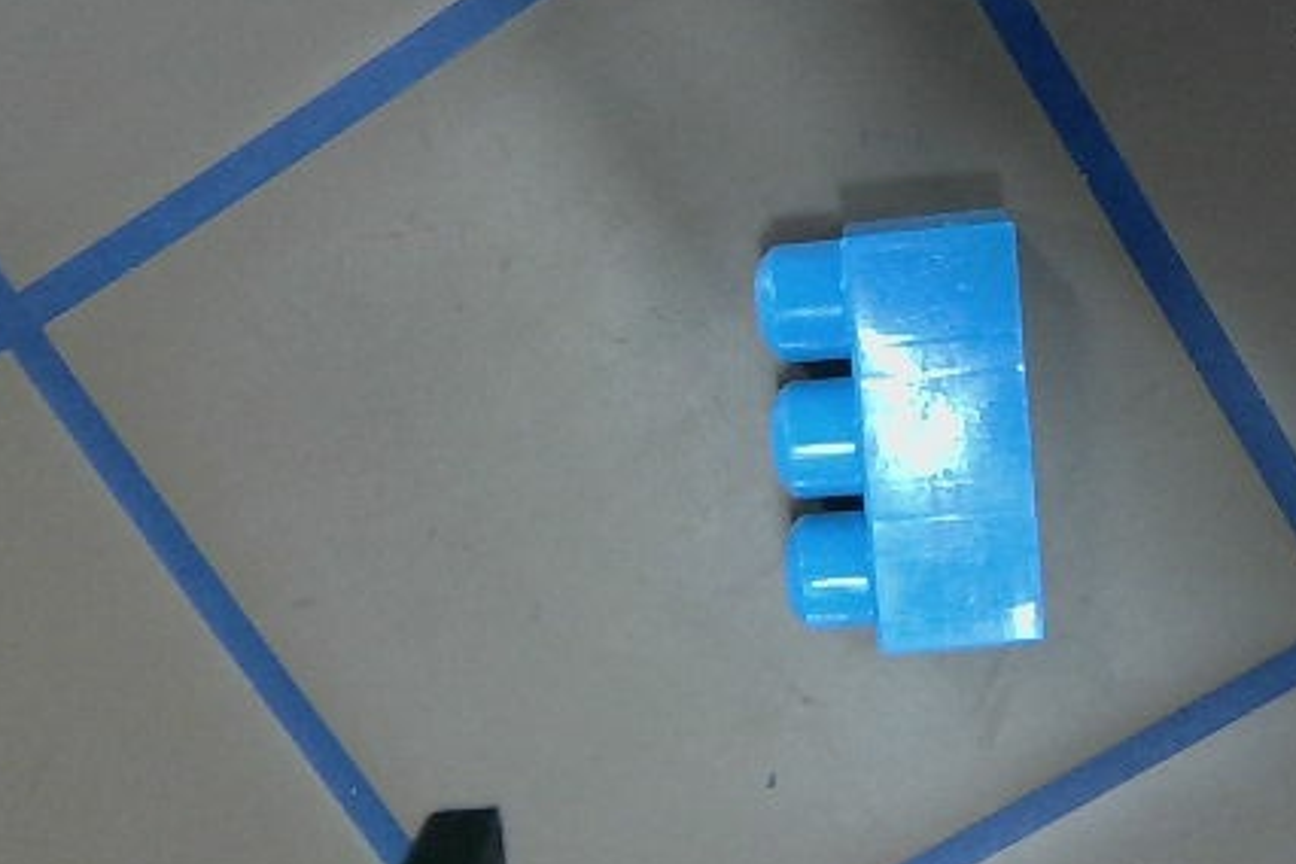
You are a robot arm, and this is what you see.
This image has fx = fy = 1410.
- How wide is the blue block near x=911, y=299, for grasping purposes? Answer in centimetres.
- 5.3 centimetres.
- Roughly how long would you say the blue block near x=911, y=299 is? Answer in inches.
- 3.5 inches.
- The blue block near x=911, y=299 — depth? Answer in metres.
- 0.274 metres.
